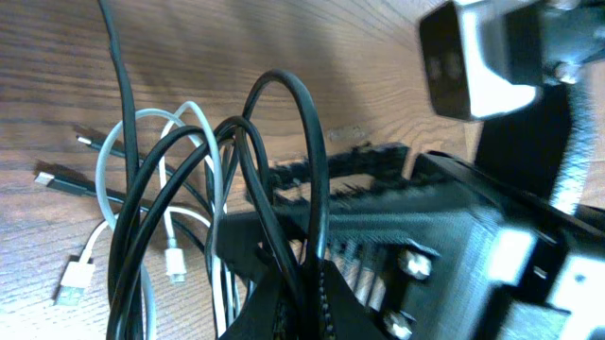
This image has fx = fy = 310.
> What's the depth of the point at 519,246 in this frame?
about 0.079 metres
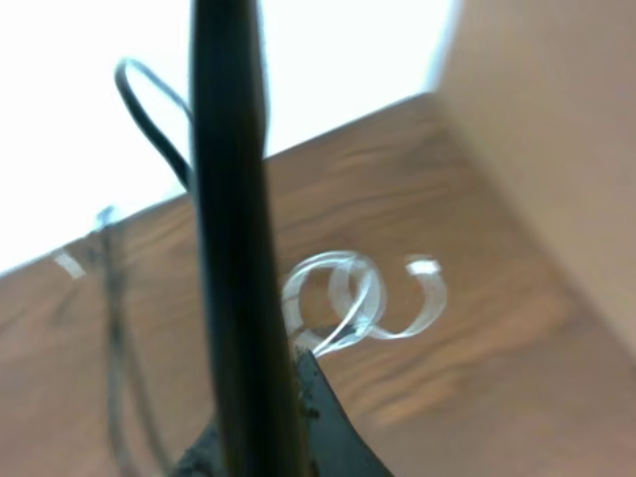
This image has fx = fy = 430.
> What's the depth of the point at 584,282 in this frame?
about 0.502 metres
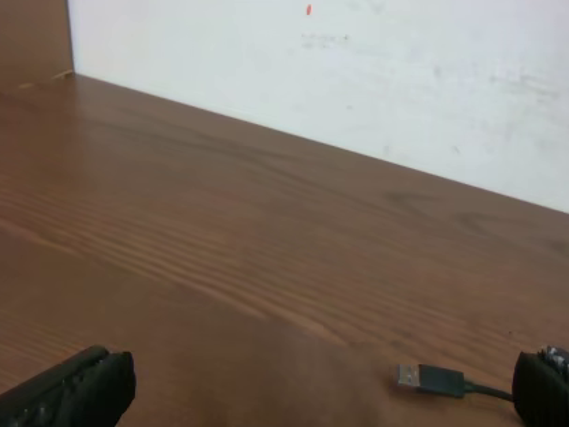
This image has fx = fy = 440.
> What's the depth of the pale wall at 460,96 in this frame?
about 0.535 metres
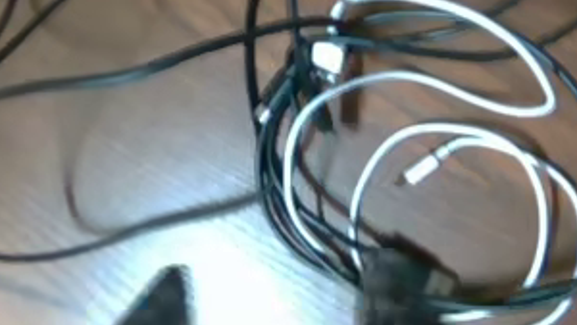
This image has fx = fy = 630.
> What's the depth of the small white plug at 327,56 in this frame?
about 0.323 metres
